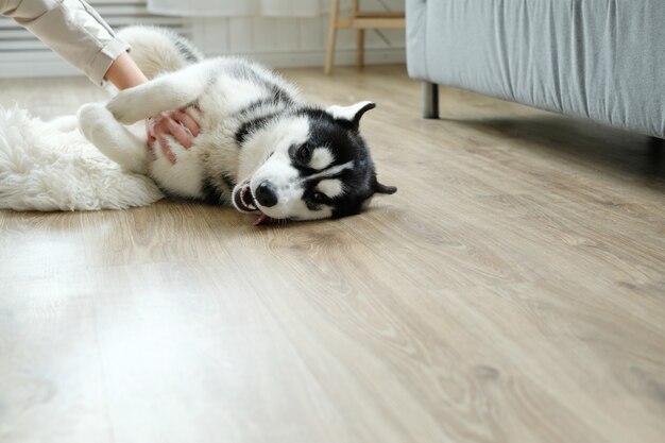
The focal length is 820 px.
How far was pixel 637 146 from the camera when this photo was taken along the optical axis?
2750 millimetres

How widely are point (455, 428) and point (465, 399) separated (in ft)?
0.25

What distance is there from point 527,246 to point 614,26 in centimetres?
79

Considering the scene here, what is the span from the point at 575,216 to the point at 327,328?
35.0 inches

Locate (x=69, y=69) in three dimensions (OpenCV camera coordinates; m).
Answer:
(-1.67, -0.96, 5.18)

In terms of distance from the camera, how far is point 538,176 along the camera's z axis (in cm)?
235

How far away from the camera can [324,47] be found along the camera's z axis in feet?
18.8

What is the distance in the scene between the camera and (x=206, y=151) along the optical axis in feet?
6.57

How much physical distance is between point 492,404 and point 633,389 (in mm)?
198

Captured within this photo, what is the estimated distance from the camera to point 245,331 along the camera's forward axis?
1.24m

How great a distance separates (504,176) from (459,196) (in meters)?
0.28

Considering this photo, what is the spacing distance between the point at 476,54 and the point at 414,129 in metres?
0.38

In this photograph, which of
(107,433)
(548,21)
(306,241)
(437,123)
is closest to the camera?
(107,433)

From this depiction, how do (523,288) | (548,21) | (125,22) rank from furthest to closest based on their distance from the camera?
1. (125,22)
2. (548,21)
3. (523,288)

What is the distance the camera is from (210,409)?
1.00m

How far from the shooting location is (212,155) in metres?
1.99

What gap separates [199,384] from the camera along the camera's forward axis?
1067 millimetres

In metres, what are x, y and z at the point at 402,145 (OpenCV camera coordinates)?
(0.24, -0.27, 2.84)

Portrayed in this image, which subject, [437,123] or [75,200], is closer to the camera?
[75,200]

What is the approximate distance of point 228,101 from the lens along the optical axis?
2.05 metres

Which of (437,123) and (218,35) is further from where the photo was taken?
(218,35)

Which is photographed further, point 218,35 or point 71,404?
point 218,35

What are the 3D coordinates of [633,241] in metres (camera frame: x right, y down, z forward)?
(0.63, 0.04, 1.71)
